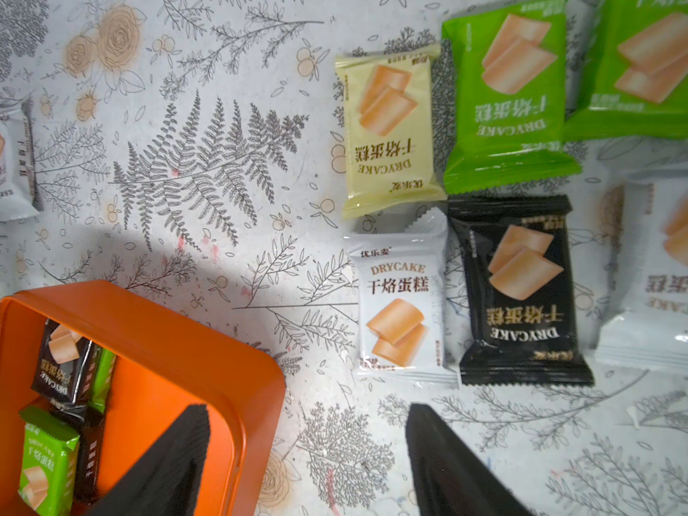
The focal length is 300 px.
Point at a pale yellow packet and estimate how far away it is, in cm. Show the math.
Pixel: (387, 81)
Edges: (347, 133), (431, 128)
Size in pixels = sqrt((431 - 347)^2 + (133 - 128)^2) = 84 px
Real size: about 4.2 cm
Depth = focal length * real size / size in pixels = 300 * 4.2 / 84 = 15.0 cm
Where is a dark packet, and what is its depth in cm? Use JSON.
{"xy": [511, 233], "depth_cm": 14.2}
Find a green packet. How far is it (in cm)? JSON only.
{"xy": [658, 55], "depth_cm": 12.3}
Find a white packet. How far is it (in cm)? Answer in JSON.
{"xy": [5, 147], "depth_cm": 23.7}
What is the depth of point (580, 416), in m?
0.149
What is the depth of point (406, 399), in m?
0.173
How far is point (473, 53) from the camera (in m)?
0.141
